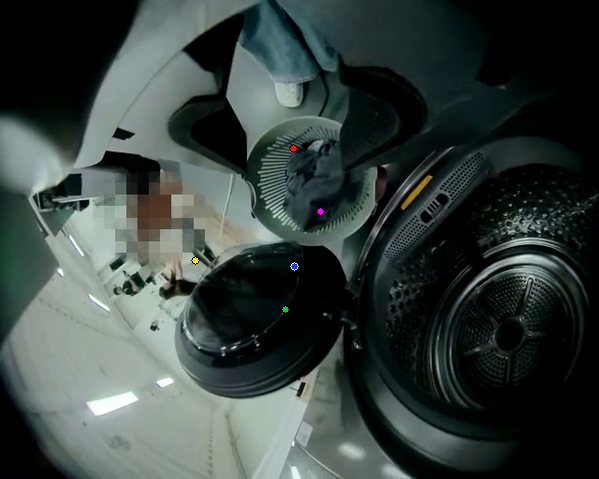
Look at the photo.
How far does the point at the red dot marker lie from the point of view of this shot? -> 18 inches
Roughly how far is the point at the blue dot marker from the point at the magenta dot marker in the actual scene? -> 8 inches
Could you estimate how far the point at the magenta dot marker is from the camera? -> 17 inches
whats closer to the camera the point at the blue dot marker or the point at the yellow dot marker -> the point at the blue dot marker
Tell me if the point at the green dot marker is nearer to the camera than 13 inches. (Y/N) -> Y
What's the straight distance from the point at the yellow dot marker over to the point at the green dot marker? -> 94 inches
